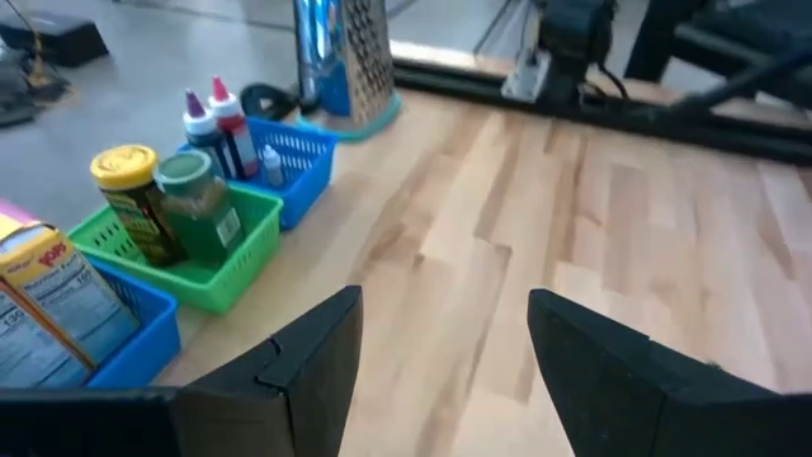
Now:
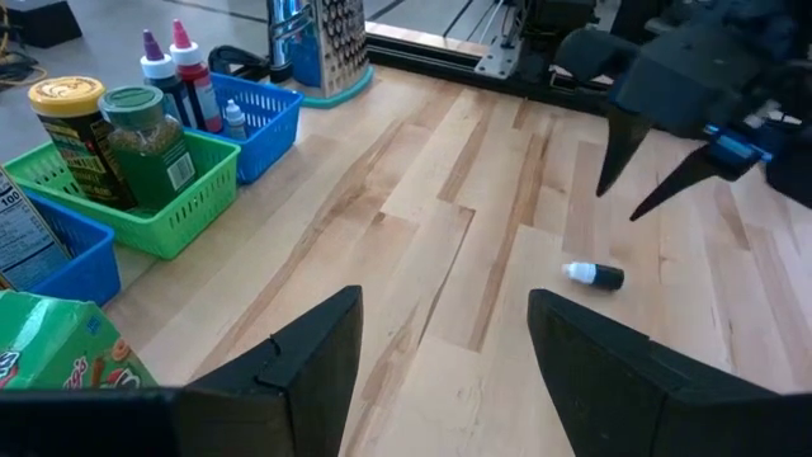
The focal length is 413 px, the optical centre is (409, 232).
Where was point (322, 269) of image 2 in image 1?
[368, 319]
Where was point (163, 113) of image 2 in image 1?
[211, 177]
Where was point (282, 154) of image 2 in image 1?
[318, 194]
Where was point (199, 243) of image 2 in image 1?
[249, 295]
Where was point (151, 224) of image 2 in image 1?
[208, 289]
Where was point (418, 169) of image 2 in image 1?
[452, 205]
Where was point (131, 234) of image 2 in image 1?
[189, 297]
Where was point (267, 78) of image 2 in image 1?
[296, 110]
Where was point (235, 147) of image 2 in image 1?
[277, 201]
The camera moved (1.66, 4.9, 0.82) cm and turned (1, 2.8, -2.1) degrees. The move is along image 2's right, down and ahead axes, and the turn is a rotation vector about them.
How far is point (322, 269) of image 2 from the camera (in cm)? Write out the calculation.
Match in image 1: (368, 319)
Lens distortion: small
Corrected for the turn = (368, 319) rotated by (-1, -2.8, 2.1) degrees = (344, 325)
Disparity in y = 325 - 269 = 56 px
Pixels from centre = 325 - 232 = 93 px
Depth = (focal length · move down - pixels from centre · move ahead) / disparity = (413 · 4.9 - 93 · 0.82) / 56 = (2023.7 - 76.26) / 56 = 1947.44 / 56 = 34.8 cm
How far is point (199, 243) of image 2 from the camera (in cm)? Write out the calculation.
Match in image 1: (249, 295)
Lens distortion: small
Corrected for the turn = (249, 295) rotated by (-1, -2.8, 2.1) degrees = (222, 297)
Disparity in y = 297 - 243 = 54 px
Pixels from centre = 297 - 232 = 65 px
Depth = (focal length · move down - pixels from centre · move ahead) / disparity = (413 · 4.9 - 65 · 0.82) / 54 = (2023.7 - 53.3) / 54 = 1970.4 / 54 = 36.5 cm
